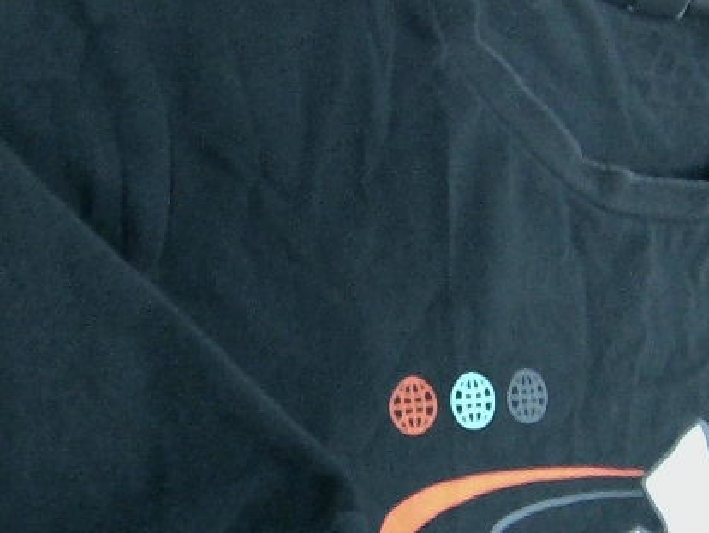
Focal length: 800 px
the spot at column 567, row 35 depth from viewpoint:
0.32 m
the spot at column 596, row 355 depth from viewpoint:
0.30 m
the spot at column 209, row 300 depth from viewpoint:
0.23 m
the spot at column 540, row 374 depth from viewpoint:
0.29 m
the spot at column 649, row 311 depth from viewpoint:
0.31 m
